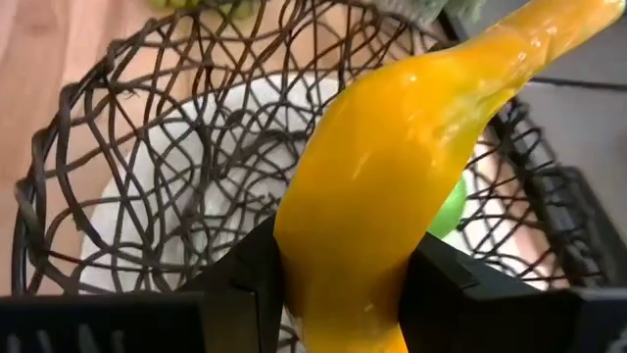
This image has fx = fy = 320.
Measured from the camera, the closer of pixel <469, 289> and pixel <338, 321> is pixel <469, 289>.
Pixel <433, 332> appears at a camera distance of 0.069 metres.
Pixel <362, 135> is at a depth of 0.067 metres.
Straight-line distance, pixel <430, 135> to pixel <457, 285>: 0.030 metres.
